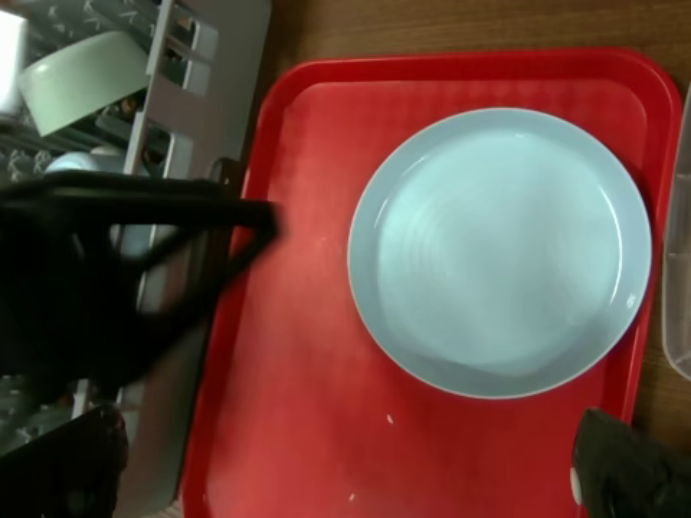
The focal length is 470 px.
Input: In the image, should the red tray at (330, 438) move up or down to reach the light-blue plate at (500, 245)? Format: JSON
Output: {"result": "up"}
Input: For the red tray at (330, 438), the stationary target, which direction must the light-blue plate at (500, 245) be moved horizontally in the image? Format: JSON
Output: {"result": "left"}
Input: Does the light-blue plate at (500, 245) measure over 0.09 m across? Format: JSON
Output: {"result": true}
